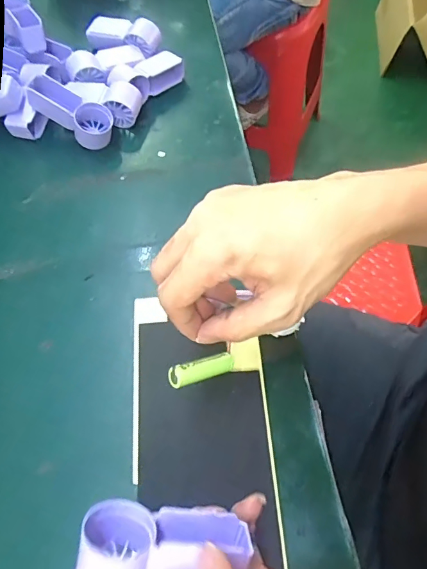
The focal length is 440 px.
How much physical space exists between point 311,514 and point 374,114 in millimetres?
1655

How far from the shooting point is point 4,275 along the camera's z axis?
42.2cm

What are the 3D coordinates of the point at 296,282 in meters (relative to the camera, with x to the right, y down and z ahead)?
(0.046, -0.001, 0.243)

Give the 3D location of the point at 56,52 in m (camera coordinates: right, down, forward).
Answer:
(-0.192, -0.284, 0.538)

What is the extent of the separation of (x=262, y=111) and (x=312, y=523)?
1.24 meters

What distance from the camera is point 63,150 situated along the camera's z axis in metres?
0.49

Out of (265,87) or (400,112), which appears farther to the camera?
(400,112)

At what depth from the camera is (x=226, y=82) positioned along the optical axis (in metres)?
0.55

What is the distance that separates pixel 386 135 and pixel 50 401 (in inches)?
64.14

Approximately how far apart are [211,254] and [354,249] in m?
0.08

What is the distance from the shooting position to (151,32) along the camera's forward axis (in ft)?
1.82

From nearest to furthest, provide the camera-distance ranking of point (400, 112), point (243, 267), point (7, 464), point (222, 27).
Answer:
point (243, 267)
point (7, 464)
point (222, 27)
point (400, 112)

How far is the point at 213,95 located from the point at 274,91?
2.707ft

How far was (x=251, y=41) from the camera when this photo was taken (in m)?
1.05

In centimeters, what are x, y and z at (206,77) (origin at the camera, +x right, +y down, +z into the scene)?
(-0.8, -25.7, 54.5)

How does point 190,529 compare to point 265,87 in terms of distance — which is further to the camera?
point 265,87

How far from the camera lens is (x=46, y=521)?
13.04 inches

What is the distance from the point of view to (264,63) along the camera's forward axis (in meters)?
1.15

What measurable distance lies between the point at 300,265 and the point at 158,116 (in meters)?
0.36

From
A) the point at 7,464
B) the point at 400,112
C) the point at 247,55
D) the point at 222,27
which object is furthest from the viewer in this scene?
the point at 400,112

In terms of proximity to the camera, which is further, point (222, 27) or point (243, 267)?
point (222, 27)

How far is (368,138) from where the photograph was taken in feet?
5.40

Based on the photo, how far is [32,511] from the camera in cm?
33.3
